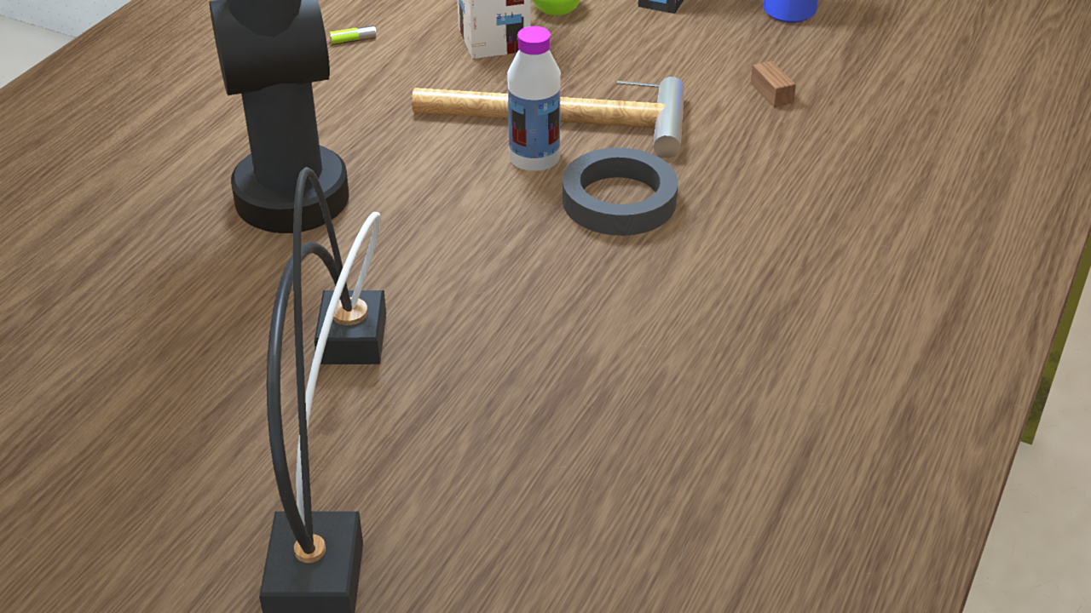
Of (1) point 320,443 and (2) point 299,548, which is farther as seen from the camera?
(1) point 320,443

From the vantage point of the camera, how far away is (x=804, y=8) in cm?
158.7

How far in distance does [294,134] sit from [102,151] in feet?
0.856

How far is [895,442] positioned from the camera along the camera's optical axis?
1.105 meters

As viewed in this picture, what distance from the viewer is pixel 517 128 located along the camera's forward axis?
1.357 metres

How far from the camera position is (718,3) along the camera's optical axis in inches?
64.48

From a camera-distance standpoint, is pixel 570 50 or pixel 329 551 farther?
pixel 570 50

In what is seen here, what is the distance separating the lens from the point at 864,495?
106.3 cm

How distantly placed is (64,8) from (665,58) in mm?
2106

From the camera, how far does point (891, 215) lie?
4.359 feet

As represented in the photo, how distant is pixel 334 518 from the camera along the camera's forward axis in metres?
0.994

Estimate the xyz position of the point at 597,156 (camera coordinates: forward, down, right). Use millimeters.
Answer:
(1360, -145, 50)

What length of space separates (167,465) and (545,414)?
0.297m

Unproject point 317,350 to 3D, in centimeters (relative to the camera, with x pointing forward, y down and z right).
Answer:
(99.4, 3.1, -16.1)

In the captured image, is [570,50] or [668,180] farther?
[570,50]

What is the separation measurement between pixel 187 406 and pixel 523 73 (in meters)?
0.442

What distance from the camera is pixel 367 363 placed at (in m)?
1.169
